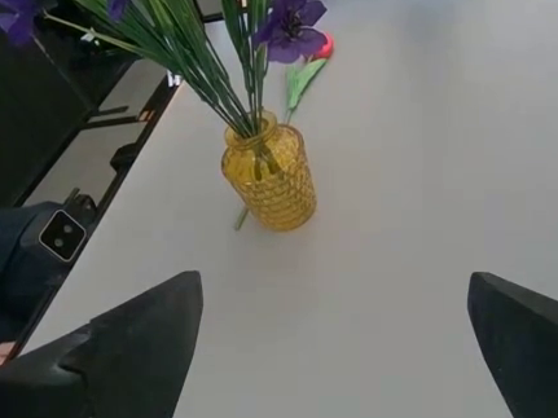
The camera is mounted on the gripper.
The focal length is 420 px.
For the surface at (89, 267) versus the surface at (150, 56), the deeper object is the surface at (89, 267).
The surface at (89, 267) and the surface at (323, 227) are 10 inches apart.
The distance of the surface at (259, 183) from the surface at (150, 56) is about 5 inches.
